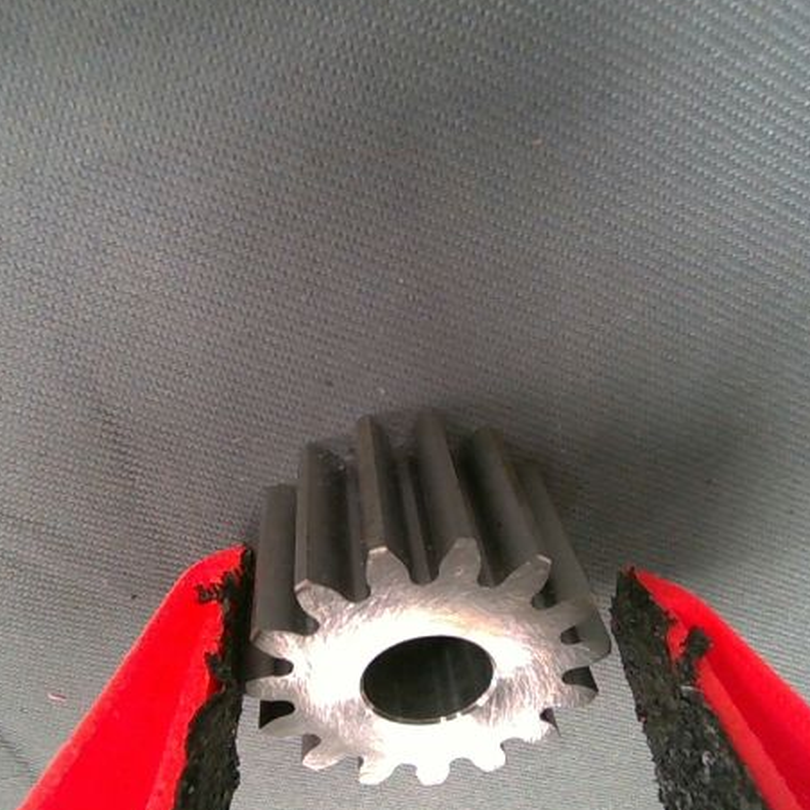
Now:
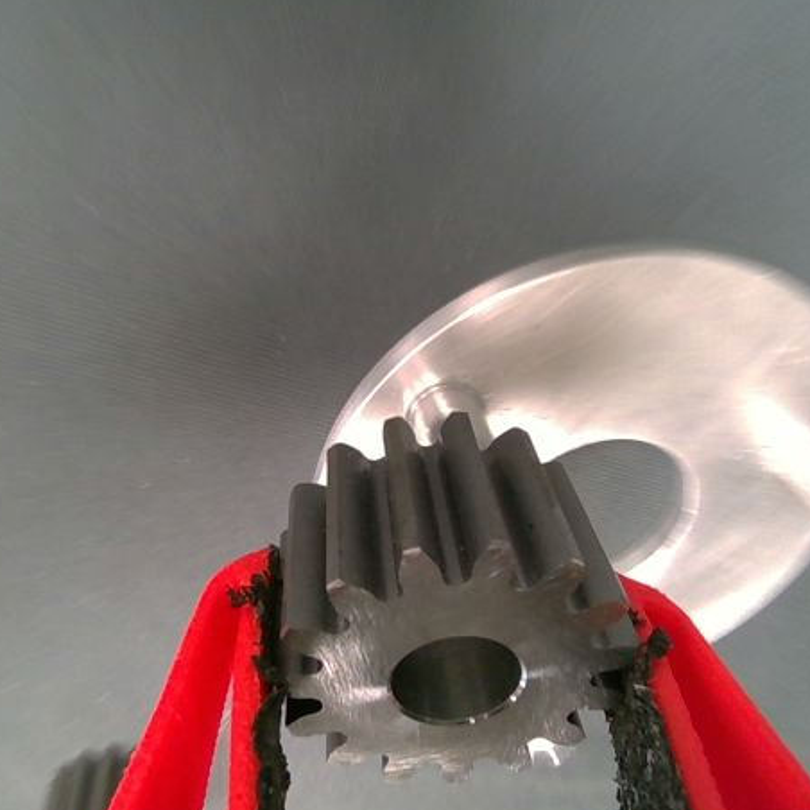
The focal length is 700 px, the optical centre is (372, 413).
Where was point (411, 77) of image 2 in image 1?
out of view
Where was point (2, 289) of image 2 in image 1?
[766, 581]
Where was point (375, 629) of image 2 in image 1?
moved
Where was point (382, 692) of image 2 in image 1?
moved
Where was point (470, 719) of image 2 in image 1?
moved
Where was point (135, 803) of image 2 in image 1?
on the gripper
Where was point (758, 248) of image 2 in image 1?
out of view
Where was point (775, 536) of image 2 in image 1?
out of view
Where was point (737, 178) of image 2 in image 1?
out of view
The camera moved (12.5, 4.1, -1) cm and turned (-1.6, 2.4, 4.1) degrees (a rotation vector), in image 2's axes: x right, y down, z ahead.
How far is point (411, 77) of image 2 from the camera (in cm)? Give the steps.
Same point in image 1: out of view, so can't triangulate
Depth by eye ~ 11.4 cm
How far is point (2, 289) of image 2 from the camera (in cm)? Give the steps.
Same point in image 1: (766, 581)
Lens distortion: small
Corrected for the turn = (766, 581) rotated by (1.6, -2.4, -4.1) degrees = (736, 530)
Parallax in x = 736 - 2 = 734 px
Pixels from centre = 736 - 372 = 364 px
Depth = (focal length * move right - pixels from centre * move ahead) / parallax = (700 * 12.5 - 364 * (-1)) / 734 = (8750 - (-364)) / 734 = 9114 / 734 = 12.4 cm
